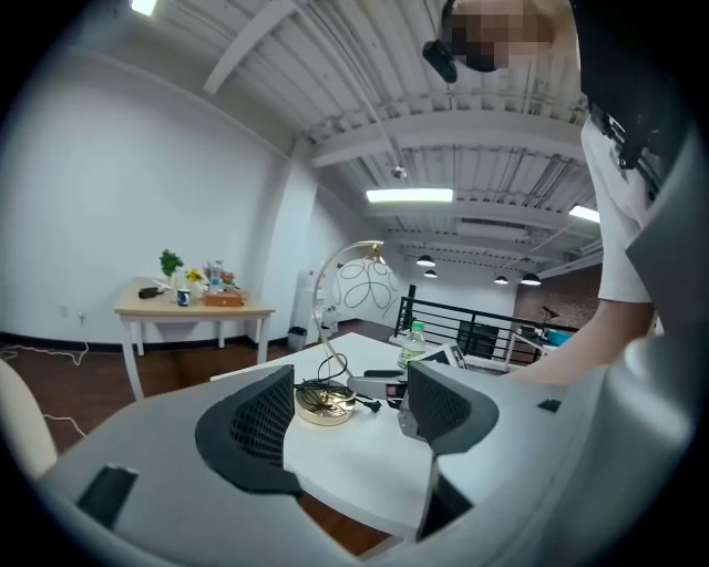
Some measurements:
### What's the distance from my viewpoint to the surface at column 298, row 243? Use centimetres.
The depth is 231.6 cm.

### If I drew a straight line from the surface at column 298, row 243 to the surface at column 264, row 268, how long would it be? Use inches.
Just about 24.8 in.

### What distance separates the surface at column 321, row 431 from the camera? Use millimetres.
I'd say 277 mm.

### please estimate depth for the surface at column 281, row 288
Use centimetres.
It's 219.1 cm away.

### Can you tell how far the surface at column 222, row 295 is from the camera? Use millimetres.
974 mm.

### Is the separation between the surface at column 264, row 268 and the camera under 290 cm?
yep

